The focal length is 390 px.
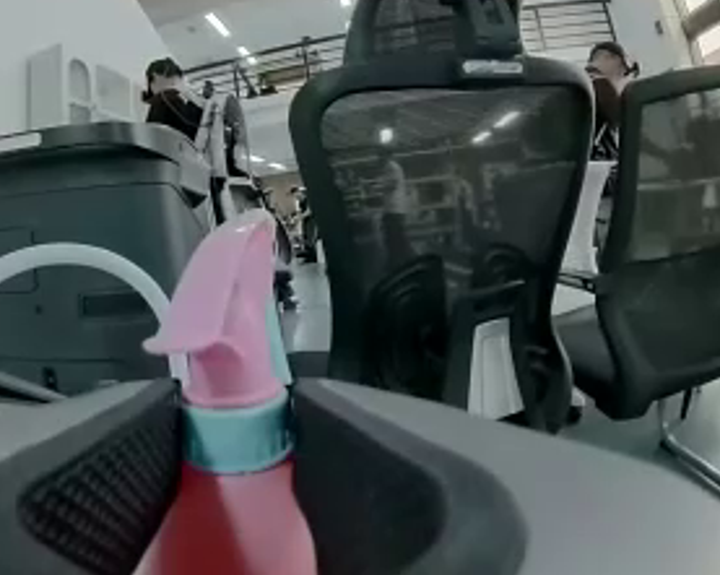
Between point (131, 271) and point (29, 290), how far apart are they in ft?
1.542

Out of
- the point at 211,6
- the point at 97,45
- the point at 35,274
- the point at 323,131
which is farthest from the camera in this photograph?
the point at 211,6

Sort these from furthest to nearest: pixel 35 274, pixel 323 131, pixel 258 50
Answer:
1. pixel 258 50
2. pixel 35 274
3. pixel 323 131

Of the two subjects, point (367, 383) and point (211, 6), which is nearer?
point (367, 383)

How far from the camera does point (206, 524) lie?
106mm

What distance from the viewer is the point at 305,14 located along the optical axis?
4671 mm

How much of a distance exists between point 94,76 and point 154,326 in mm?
1846

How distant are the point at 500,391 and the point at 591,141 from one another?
0.419 m

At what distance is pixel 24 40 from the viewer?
1.223 meters

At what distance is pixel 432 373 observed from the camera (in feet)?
2.090

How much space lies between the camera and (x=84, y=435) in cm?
6.8

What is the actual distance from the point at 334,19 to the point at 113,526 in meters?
6.068

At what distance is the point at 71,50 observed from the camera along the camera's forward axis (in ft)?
4.908

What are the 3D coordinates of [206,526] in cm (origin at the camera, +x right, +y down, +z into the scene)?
(-4.0, 7.2, 10.6)

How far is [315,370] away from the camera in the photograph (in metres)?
0.883

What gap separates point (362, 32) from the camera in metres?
0.486

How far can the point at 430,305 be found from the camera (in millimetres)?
644

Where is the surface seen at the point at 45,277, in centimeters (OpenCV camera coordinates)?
(-51.9, 1.1, 53.4)

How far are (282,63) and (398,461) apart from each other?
5.687 metres

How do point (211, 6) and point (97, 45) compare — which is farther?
point (211, 6)

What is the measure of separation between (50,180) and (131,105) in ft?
6.157

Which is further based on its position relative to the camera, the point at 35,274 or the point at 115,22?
the point at 115,22

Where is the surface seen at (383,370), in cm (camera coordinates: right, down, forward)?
(3.9, 13.3, 66.4)
